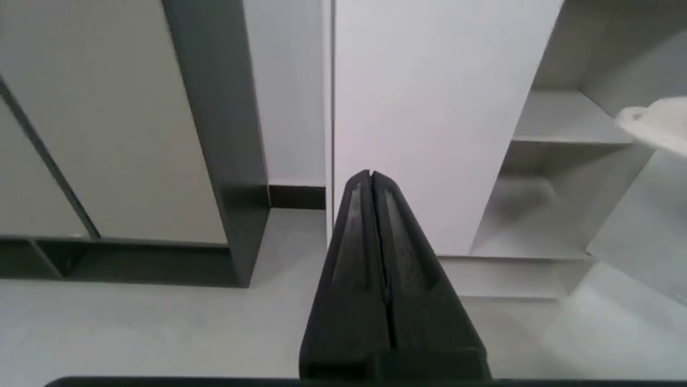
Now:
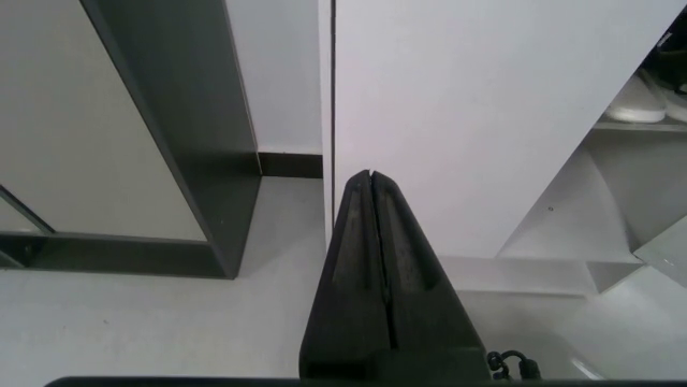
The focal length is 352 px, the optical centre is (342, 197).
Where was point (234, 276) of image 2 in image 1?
[246, 286]
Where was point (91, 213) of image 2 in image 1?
[136, 216]
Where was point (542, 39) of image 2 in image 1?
[466, 64]
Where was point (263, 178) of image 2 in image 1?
[271, 210]
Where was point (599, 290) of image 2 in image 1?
[567, 292]
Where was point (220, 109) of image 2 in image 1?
[243, 139]
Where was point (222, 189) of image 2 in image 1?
[241, 204]
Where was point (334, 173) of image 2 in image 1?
[333, 173]
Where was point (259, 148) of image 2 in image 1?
[269, 182]
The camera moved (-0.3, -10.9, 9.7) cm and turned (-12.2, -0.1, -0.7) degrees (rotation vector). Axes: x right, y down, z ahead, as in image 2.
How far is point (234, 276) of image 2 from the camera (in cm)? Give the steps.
In image 1: (246, 286)
Lens distortion: small
Without the rotation = (246, 286) rotated by (12.2, 0.1, 0.7) degrees = (249, 208)
Disparity in y = 208 - 276 = -68 px
Pixels from centre = 208 - 197 = 11 px
Depth = (focal length · move down - pixels from centre · move ahead) / disparity = (352 · (-10.9) - 11 · 9.7) / (-68) = (-3836.8 - 106.7) / (-68) = -3943.5 / (-68) = 58.0 cm
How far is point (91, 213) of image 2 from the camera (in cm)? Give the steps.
In image 1: (136, 216)
Lens distortion: small
Without the rotation = (136, 216) rotated by (12.2, 0.1, 0.7) degrees = (135, 138)
Disparity in y = 138 - 213 = -75 px
Pixels from centre = 138 - 197 = -59 px
Depth = (focal length · move down - pixels from centre · move ahead) / disparity = (352 · (-10.9) - (-59) · 9.7) / (-75) = (-3836.8 - (-572.3)) / (-75) = -3264.5 / (-75) = 43.5 cm
